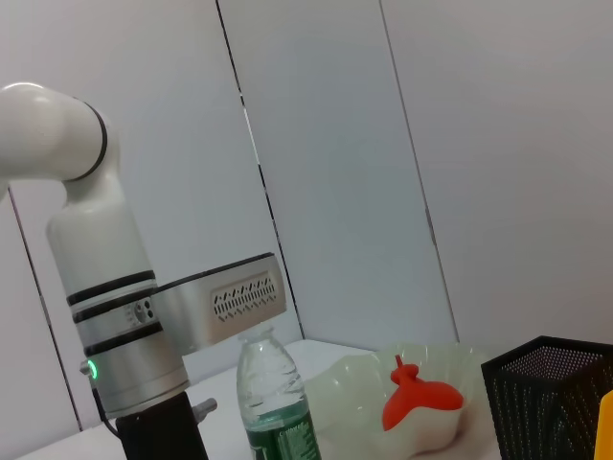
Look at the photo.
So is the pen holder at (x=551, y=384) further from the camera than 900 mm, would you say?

No

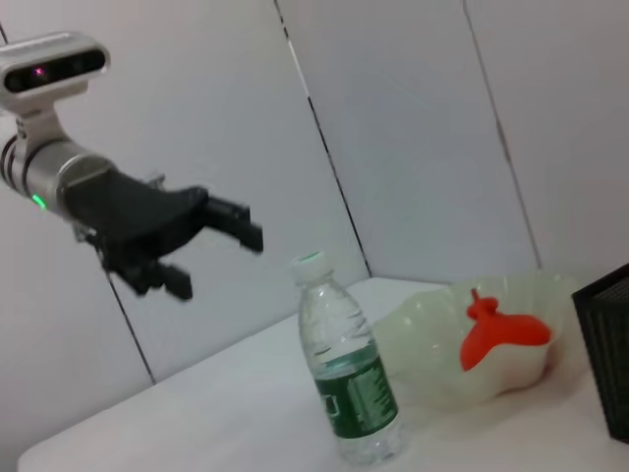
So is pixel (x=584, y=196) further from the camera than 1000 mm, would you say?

No

